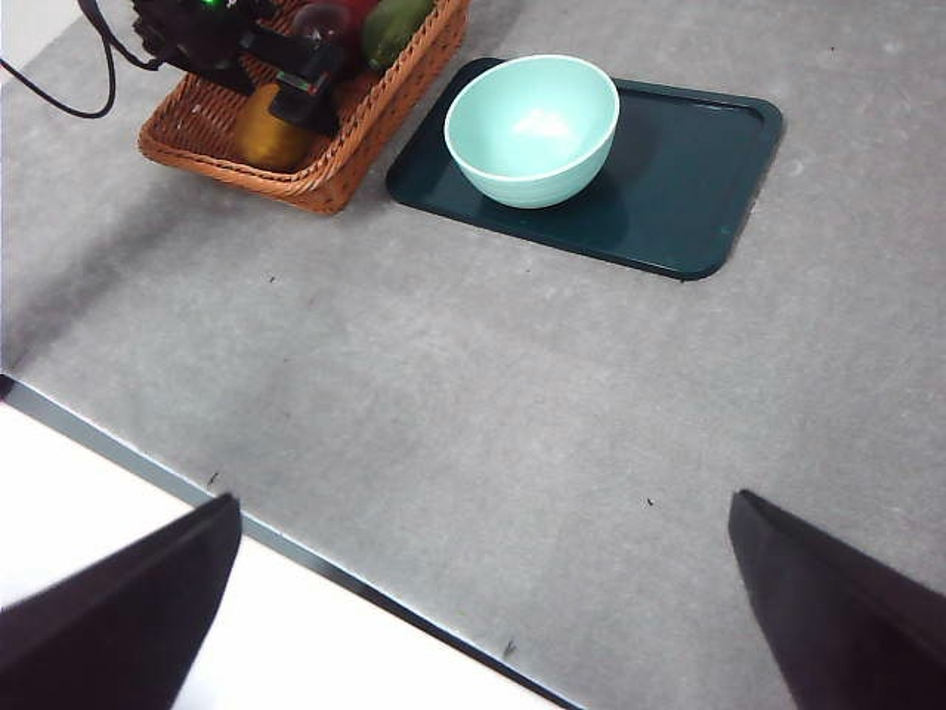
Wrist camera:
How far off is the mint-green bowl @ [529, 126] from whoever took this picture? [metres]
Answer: 0.502 metres or so.
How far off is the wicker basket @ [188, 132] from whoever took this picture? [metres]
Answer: 0.557 metres or so.
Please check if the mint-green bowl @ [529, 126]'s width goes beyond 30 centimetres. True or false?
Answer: False
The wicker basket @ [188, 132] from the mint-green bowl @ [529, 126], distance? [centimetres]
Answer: The distance is about 28.6 centimetres.
